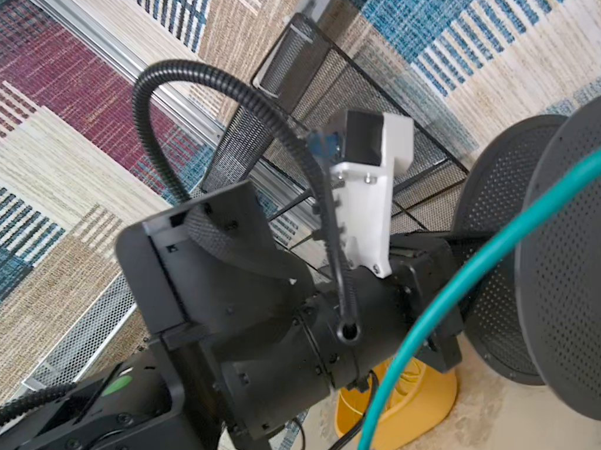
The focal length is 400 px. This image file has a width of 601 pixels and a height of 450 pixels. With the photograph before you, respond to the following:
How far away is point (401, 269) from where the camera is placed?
0.211 m

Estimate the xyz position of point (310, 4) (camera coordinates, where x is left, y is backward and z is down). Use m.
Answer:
(-0.016, -0.476, -0.234)

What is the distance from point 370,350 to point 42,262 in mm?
667

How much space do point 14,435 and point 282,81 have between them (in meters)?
0.482

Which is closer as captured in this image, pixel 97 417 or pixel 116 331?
pixel 97 417

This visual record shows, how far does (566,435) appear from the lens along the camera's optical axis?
0.288 m

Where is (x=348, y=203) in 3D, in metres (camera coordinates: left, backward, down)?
(-0.031, -0.237, -0.012)

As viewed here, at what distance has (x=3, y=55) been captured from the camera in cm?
76.9

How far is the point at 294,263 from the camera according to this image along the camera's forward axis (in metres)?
0.210

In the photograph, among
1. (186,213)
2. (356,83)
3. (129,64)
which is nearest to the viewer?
(186,213)

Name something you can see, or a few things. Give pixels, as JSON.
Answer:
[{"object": "thin teal cable", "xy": [505, 241]}]

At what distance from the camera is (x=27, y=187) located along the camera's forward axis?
2.389 ft

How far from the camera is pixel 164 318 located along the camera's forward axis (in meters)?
0.198

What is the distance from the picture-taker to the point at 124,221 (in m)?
0.770

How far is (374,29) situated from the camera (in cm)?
50.9

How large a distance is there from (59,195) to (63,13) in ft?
1.021

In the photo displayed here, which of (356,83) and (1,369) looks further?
(1,369)

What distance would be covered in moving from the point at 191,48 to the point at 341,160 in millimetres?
571
